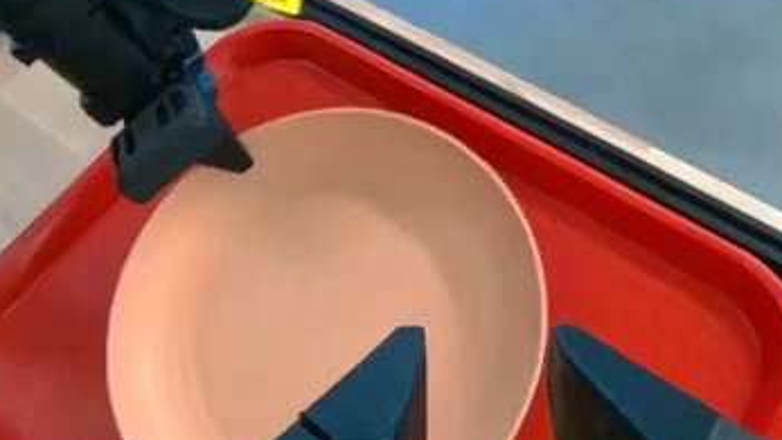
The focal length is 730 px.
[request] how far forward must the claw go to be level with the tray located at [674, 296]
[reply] That'd be 30.1 centimetres.
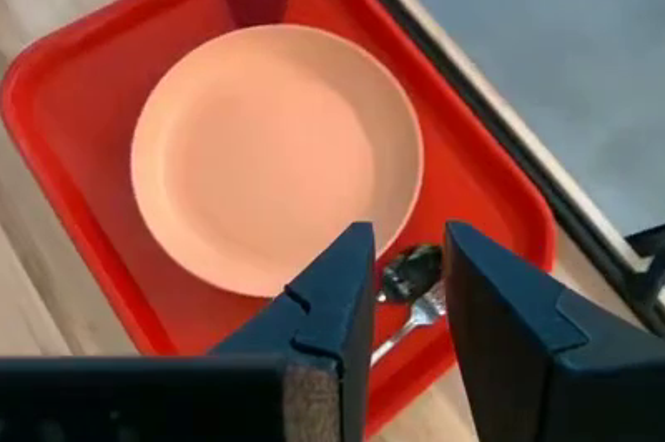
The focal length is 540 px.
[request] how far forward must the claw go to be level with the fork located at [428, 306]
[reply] That'd be 29.6 centimetres.
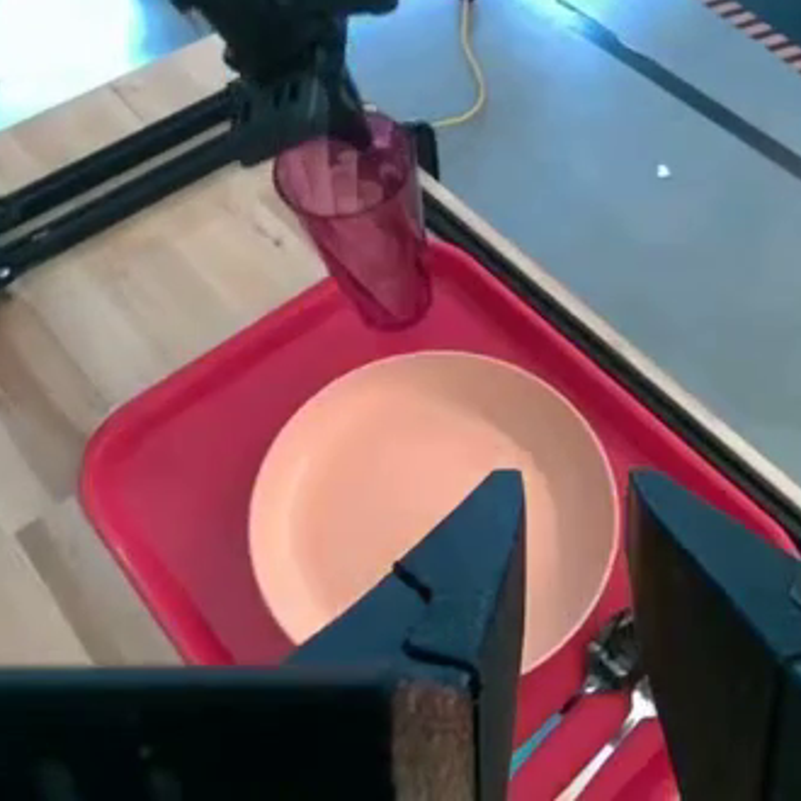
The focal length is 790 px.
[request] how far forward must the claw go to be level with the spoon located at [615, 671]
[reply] That'd be 31.3 centimetres.
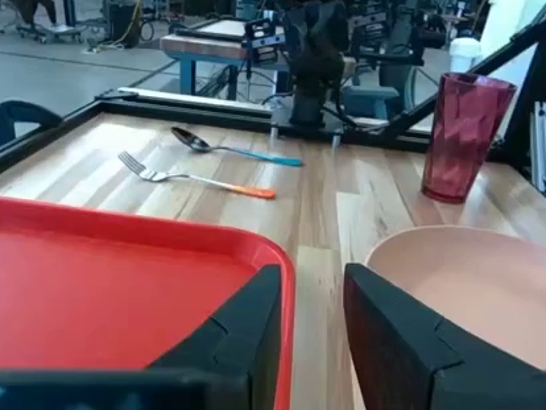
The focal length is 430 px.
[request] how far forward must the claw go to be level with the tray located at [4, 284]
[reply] That'd be 20.6 centimetres.
